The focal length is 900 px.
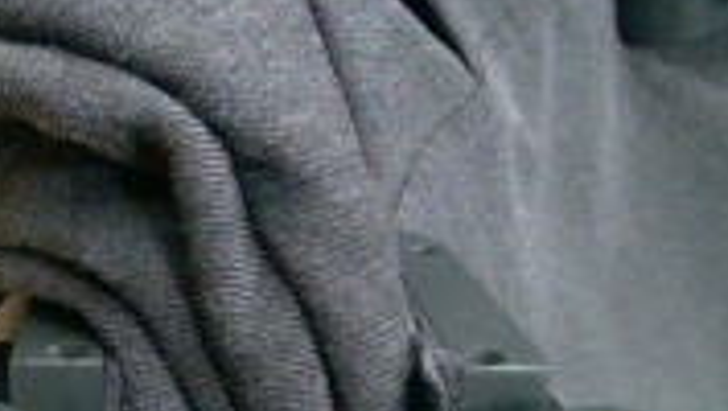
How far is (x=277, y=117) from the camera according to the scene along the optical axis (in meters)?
0.083

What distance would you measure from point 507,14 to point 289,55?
0.117 metres

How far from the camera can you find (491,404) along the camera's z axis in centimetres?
8.1

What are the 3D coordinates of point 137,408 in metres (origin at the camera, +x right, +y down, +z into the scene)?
(-0.022, 0.019, 0.082)

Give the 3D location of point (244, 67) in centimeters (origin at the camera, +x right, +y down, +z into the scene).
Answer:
(-1.1, -1.2, 8.3)

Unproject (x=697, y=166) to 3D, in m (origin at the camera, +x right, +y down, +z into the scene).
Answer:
(0.069, -0.007, 0.210)

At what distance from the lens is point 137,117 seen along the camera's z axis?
7.9 centimetres

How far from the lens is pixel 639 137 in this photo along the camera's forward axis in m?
0.208

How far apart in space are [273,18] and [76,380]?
39mm

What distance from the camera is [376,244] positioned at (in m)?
0.086

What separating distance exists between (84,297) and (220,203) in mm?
17

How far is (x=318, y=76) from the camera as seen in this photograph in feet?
0.292

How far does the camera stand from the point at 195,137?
80 mm

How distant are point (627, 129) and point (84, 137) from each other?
151 millimetres

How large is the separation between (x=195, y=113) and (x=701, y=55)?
0.537ft

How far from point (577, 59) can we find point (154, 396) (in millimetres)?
145

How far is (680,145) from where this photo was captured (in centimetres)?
21.1

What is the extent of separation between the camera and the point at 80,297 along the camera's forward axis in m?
0.084
